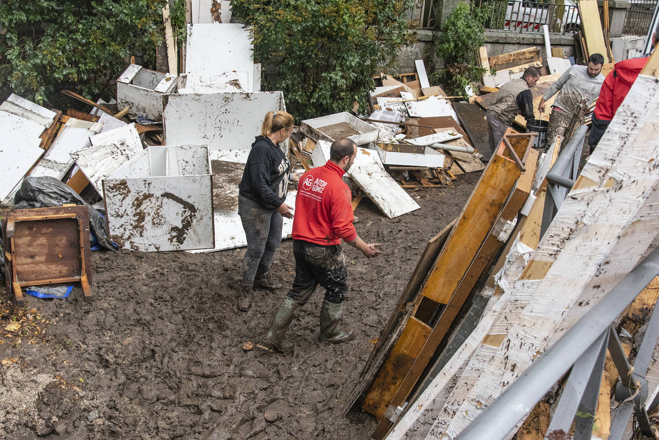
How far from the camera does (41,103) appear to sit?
753 centimetres

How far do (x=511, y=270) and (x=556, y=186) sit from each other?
16.3 inches

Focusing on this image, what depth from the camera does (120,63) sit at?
8.16 meters

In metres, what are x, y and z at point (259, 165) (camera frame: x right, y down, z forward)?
(-0.60, -0.47, 4.21)

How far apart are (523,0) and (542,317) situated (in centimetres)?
1314

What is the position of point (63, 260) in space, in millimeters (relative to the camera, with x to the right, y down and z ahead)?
(-2466, 378, 4508)

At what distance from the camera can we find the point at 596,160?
1.21 metres

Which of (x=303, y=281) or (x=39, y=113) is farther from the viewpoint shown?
(x=39, y=113)

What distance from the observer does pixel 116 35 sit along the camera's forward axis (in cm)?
797

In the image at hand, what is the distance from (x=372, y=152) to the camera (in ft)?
24.3

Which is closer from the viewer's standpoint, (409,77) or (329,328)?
(329,328)

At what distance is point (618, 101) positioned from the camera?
4.58 metres

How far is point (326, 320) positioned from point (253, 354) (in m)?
0.69

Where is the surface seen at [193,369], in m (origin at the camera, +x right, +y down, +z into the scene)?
(-1.10, 1.21, 3.93)

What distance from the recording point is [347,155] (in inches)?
145

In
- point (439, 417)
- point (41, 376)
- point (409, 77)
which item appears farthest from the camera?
point (409, 77)

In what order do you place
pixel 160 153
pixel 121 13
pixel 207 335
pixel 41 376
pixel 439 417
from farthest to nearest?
pixel 121 13 > pixel 160 153 > pixel 207 335 > pixel 41 376 > pixel 439 417

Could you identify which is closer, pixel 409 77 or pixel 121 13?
pixel 121 13

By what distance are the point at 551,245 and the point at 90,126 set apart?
7250 mm

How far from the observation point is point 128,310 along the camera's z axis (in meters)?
4.50

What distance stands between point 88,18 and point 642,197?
860cm

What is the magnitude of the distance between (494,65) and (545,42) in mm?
1654

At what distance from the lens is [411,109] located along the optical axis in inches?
377
